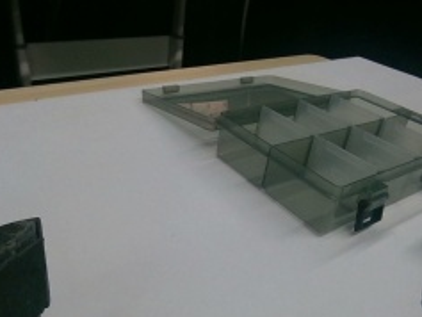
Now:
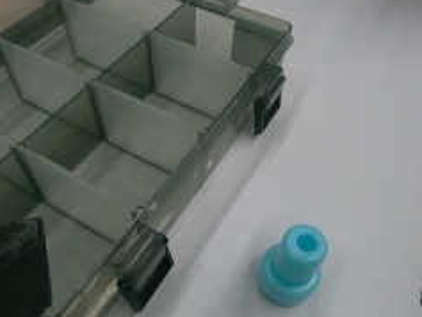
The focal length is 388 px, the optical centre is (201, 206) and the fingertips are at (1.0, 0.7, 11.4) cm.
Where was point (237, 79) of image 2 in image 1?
out of view
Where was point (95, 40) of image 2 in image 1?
[348, 114]
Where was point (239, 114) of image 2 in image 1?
out of view
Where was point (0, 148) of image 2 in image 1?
[305, 134]
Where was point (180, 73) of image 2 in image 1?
[398, 137]
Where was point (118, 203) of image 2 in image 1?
[370, 165]
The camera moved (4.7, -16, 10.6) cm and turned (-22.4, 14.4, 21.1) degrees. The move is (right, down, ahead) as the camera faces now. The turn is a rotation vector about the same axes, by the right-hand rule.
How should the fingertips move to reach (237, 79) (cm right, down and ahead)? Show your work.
Same point in image 1: out of view, so can't triangulate
Depth by eye ≈ 19.8 cm
Right of the camera = (x - centre x) · depth / focal length = (237 - 201) · 19.8 / 388 = 1.8 cm
Down from the camera = (y - centre y) · depth / focal length = (79 - 206) · 19.8 / 388 = -6.5 cm
Offset = (right, down, depth) - fingertips = (1.8, -6.5, 19.8) - (1.0, 0.7, 11.4) = (0.8, -7.2, 8.4) cm
If I closed now, would that point be between the fingertips? no
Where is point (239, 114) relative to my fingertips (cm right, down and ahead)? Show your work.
Same point in image 1: out of view, so can't triangulate
Depth by eye ≈ 19.7 cm
Right of the camera = (x - centre x) · depth / focal length = (239 - 201) · 19.7 / 388 = 1.9 cm
Down from the camera = (y - centre y) · depth / focal length = (114 - 206) · 19.7 / 388 = -4.7 cm
Offset = (right, down, depth) - fingertips = (1.9, -4.7, 19.7) - (1.0, 0.7, 11.4) = (0.9, -5.4, 8.3) cm
If I closed now, would that point be between the fingertips? no
